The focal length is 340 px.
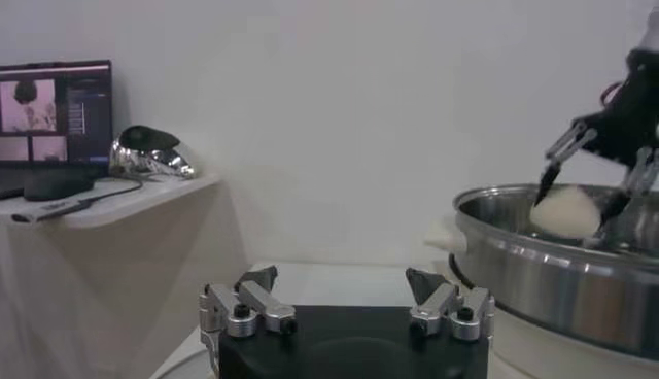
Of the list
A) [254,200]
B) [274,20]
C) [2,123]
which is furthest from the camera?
[2,123]

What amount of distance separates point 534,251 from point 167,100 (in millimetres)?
794

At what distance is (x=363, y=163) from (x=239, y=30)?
1.282ft

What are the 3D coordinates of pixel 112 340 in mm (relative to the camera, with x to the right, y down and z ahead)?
(-620, 424, 952)

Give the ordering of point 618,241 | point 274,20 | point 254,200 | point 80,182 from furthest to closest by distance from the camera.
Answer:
1. point 254,200
2. point 274,20
3. point 80,182
4. point 618,241

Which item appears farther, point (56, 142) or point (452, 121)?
point (56, 142)

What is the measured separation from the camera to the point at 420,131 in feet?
2.242

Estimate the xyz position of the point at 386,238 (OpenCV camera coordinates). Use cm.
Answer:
(12.1, 10.3, 73.9)

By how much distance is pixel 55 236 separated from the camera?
0.917 metres

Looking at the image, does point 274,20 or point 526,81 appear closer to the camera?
point 526,81

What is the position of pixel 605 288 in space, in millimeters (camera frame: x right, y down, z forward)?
(197, 70, 240)

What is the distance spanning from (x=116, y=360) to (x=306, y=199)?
76.3cm

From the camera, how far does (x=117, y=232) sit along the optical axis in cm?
87.0

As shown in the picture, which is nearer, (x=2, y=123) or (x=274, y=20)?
(x=274, y=20)

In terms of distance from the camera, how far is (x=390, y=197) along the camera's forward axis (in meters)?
0.720

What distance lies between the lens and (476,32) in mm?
632

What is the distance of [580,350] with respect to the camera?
0.260m

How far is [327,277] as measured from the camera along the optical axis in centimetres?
70.6

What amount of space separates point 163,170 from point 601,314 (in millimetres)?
740

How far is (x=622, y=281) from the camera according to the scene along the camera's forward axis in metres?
0.234

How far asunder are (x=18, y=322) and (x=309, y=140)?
106.0 centimetres

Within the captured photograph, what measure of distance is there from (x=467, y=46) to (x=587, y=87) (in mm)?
224

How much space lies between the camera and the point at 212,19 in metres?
0.731
